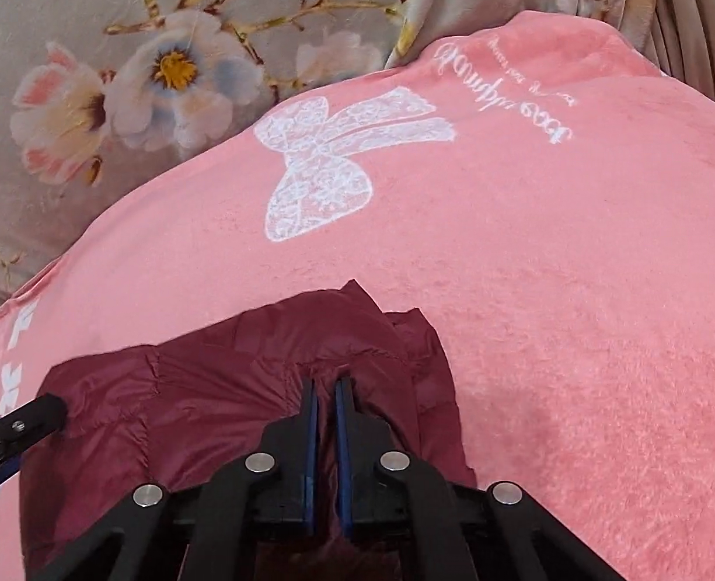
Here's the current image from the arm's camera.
grey floral bedspread pixel = x=64, y=56
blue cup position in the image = Can't see any blue cup.
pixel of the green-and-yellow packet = Not in the image.
